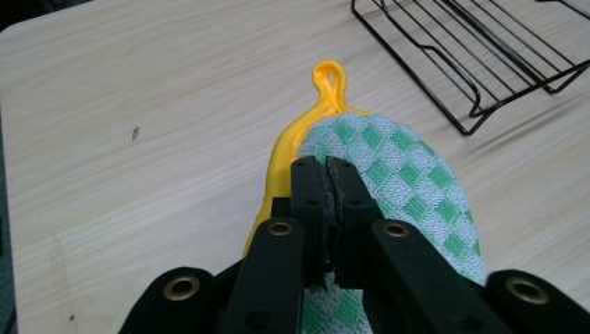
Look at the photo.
Q1. From where the camera sits, does the spot at (x=288, y=262) lie nearer than the spot at (x=459, y=78)?
A1. Yes.

Q2. From where the camera sits, does the spot at (x=444, y=102) lie nearer than the spot at (x=299, y=206)?
A2. No.

Q3. From where the camera sits, does the spot at (x=248, y=141) lie nearer than the spot at (x=297, y=249)?
A3. No.

Q4. Taking depth into account, what's the distance between the spot at (x=248, y=141) and the spot at (x=444, y=102) (cm)?
A4. 18.8 cm.

Q5. Report the depth value at the spot at (x=404, y=228). I need it in cm.
A5. 7.4 cm.

